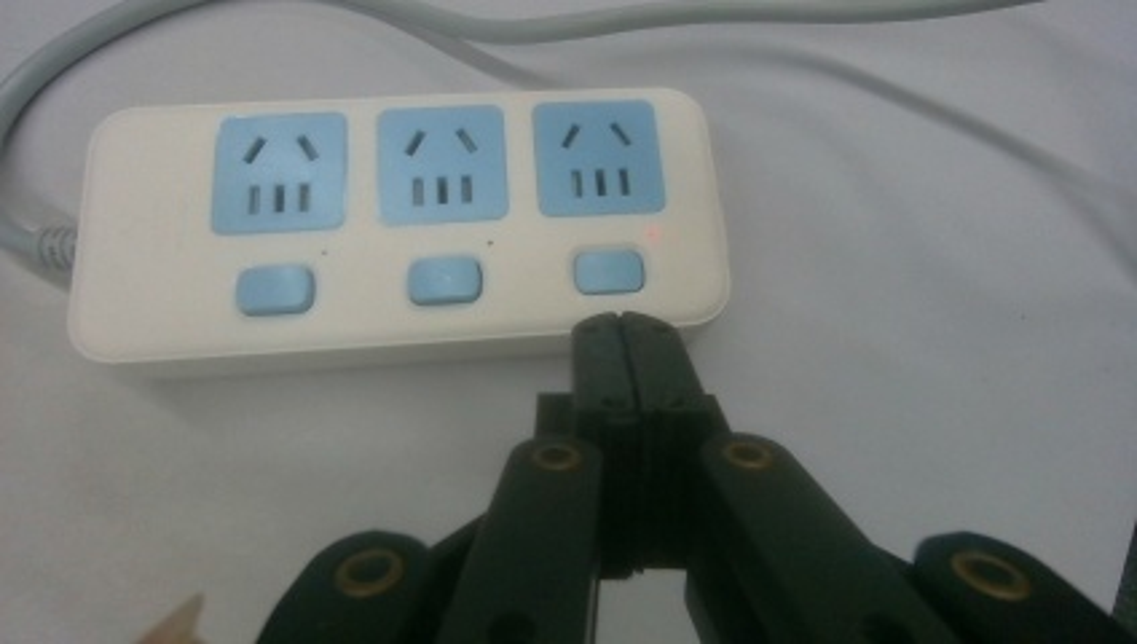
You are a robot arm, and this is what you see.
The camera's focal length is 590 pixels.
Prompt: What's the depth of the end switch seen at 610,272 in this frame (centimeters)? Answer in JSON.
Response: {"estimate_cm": 15.0}

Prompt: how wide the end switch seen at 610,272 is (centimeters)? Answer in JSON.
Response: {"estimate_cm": 1.2}

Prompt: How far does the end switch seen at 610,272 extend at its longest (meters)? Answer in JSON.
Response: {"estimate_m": 0.017}

